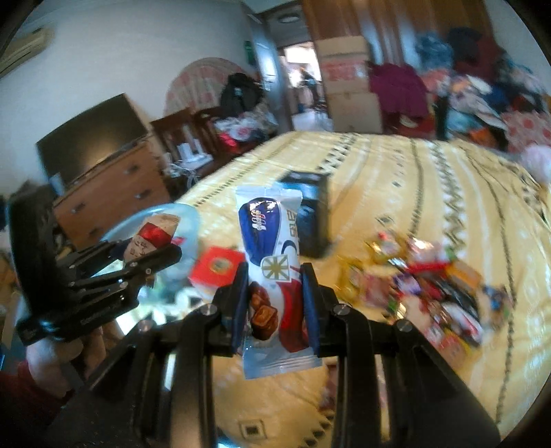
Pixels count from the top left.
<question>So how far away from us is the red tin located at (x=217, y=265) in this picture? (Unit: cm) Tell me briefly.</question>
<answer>The red tin located at (x=217, y=265) lies at roughly 29.8 centimetres from the camera.</answer>
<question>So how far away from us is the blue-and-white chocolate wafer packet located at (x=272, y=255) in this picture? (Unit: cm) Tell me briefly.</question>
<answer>The blue-and-white chocolate wafer packet located at (x=272, y=255) lies at roughly 11.2 centimetres from the camera.</answer>
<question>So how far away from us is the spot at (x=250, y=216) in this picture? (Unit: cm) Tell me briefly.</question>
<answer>The spot at (x=250, y=216) lies at roughly 11.9 centimetres from the camera.</answer>
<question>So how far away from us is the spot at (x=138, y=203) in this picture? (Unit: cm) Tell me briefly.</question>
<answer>The spot at (x=138, y=203) lies at roughly 120.9 centimetres from the camera.</answer>
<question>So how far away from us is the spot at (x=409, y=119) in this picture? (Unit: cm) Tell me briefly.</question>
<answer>The spot at (x=409, y=119) lies at roughly 118.9 centimetres from the camera.</answer>
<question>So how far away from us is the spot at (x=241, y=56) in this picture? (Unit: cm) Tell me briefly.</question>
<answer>The spot at (x=241, y=56) lies at roughly 210.0 centimetres from the camera.</answer>
